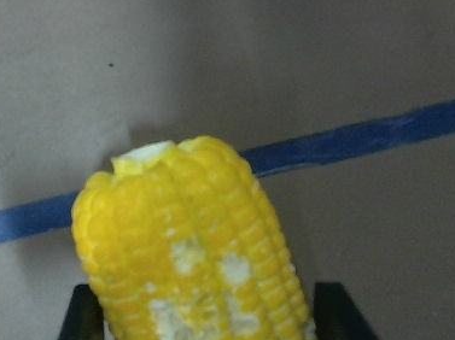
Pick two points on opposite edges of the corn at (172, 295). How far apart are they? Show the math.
True span ≈ 4.4 cm
Opposite edges: (107, 318), (289, 254)
Apparent span = √((289 − 107)² + (318 − 254)²) = 193 px
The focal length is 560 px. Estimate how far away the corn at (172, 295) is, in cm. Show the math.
Depth = focal length × true span / apparent span = 560 × 4.4 / 193 = 12.8 cm
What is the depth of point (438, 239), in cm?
17.2
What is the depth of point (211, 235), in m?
0.121
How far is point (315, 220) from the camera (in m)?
0.171
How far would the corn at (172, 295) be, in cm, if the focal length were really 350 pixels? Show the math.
Depth = focal length × true span / apparent span = 350 × 4.4 / 193 = 8.0 cm
